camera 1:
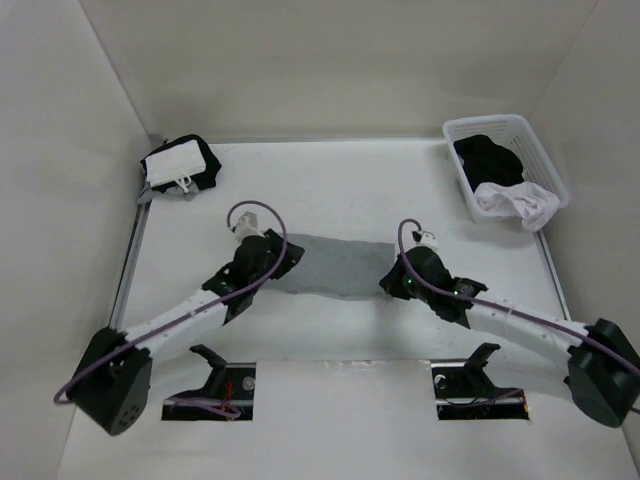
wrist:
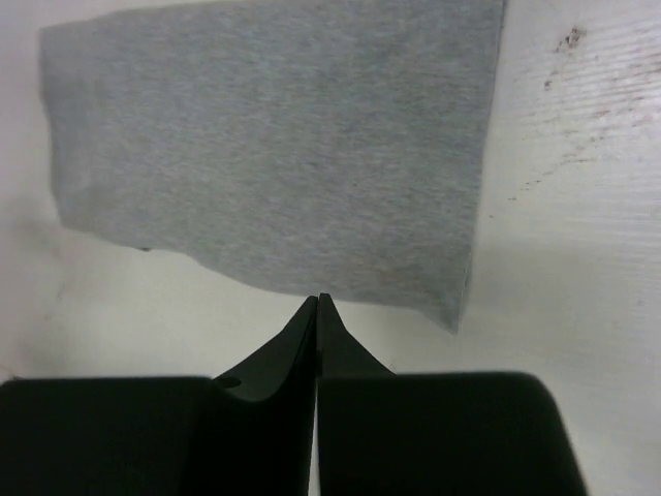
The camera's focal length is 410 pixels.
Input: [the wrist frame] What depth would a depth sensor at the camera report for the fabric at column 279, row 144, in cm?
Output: 24.2 cm
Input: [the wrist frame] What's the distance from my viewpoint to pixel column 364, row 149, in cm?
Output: 21.4 cm
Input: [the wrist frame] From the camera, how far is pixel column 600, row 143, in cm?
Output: 16.1 cm
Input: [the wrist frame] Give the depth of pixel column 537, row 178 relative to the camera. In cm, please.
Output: 17.5 cm
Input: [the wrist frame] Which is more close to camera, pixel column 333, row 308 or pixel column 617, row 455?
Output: pixel column 333, row 308
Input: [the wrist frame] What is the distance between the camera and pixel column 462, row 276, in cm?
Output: 19.6 cm
